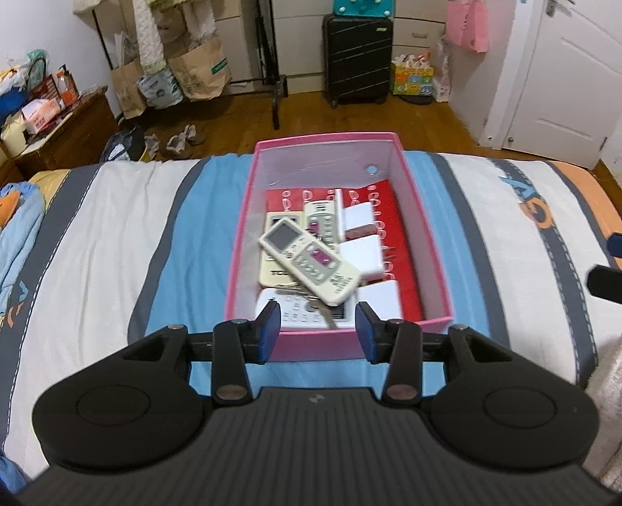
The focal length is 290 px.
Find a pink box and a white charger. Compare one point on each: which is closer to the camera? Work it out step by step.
Pink box: at (325, 160), depth ≈ 44.0 cm
White charger: at (364, 252), depth ≈ 35.2 cm
Depths: 35.2 < 44.0
Closer to the camera: white charger
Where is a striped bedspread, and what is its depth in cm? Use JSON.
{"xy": [130, 255], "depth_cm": 42.4}
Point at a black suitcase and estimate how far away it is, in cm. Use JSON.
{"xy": [357, 44], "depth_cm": 122.6}
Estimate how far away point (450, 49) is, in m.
1.329
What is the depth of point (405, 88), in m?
1.541
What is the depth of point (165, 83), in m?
1.220
